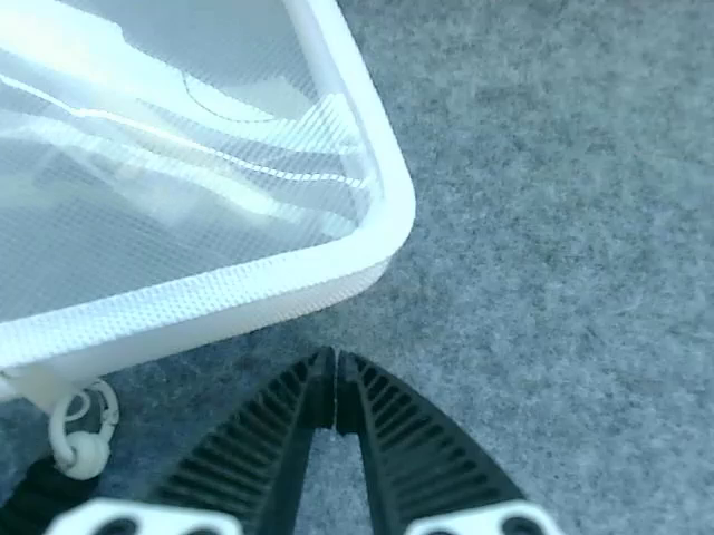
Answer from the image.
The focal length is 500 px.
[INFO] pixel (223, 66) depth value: 16.4 centimetres
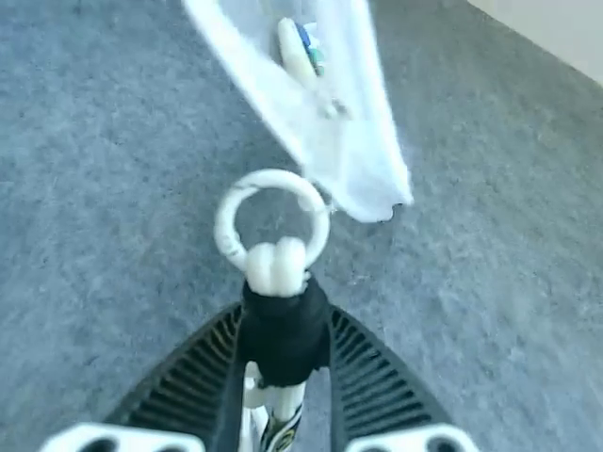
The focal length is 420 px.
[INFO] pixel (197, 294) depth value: 22.8 centimetres
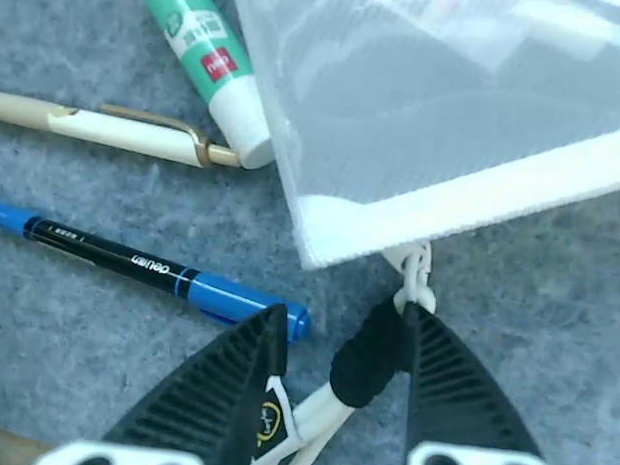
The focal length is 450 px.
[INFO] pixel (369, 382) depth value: 12.4 centimetres
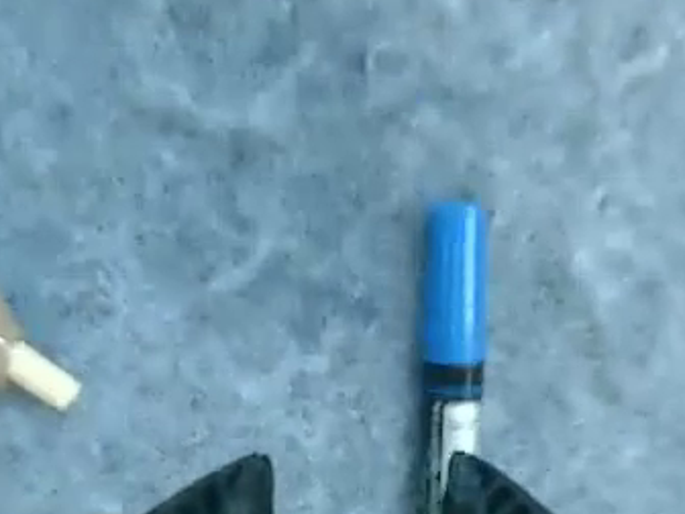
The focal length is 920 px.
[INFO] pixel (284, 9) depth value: 15.2 centimetres
